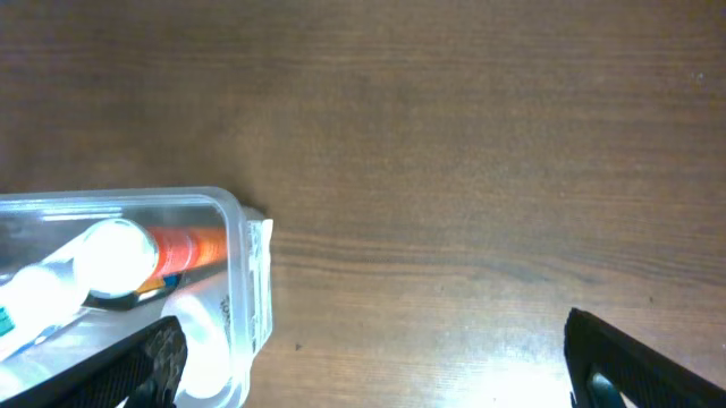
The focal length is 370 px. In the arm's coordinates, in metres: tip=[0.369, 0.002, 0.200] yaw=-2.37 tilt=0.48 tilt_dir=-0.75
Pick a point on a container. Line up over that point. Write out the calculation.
Container: at (220, 305)
Going straight down, the gripper lands at: (367, 257)
Error right in the picture ~ -0.085 m
Error up in the picture ~ -0.020 m
Picture right, in the arm's axes = (cos(yaw), sin(yaw)) = (cos(-2.37), sin(-2.37)) = (-0.717, -0.697)
Picture up, in the arm's axes = (-sin(yaw), cos(yaw)) = (0.697, -0.717)
Move = error right * picture right + error up * picture up = -0.085 * (-0.717, -0.697) + (-0.020) * (0.697, -0.717) = (0.047, 0.074) m
Goal = tip + move = (0.369, 0.002) + (0.047, 0.074) = (0.416, 0.076) m
Distance to move = sqrt(0.047**2 + 0.074**2) = 0.088 m
Lined up before moving (within 0.02 m)? 0.088 >= 0.02, so no
